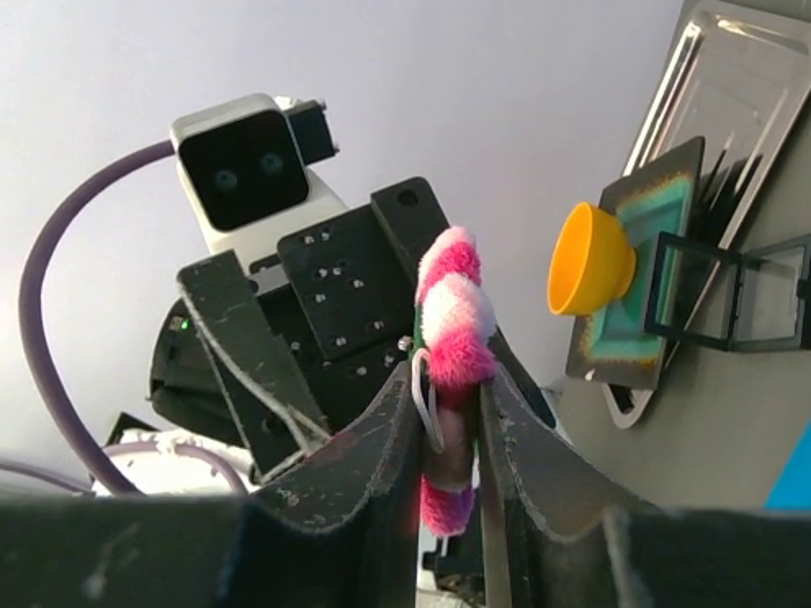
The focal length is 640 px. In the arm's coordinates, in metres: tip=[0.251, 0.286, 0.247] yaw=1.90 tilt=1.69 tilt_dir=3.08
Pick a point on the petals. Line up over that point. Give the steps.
Petals: pixel (458, 317)
Spot straight below the gripper: right of the image
Offset right in the image ≈ 0.022 m, ignoring height (the point only appears left of the landing spot because of the viewpoint)
Offset up in the image ≈ -0.014 m
Image right, in the arm's axes = (cos(yaw), sin(yaw)) = (cos(1.90), sin(1.90)) = (-0.323, 0.946)
Image up, in the arm's axes = (-sin(yaw), cos(yaw)) = (-0.946, -0.323)
Move = offset right * image right + offset up * image up = 0.022 * (-0.323, 0.946) + (-0.014) * (-0.946, -0.323) = (0.006, 0.025) m
Goal = tip + move = (0.251, 0.286) + (0.006, 0.025) = (0.257, 0.311) m
Length of the move = sqrt(0.006^2 + 0.025^2) = 0.026 m
Lined up before moving (within 0.02 m)? 0.026 >= 0.02, so no
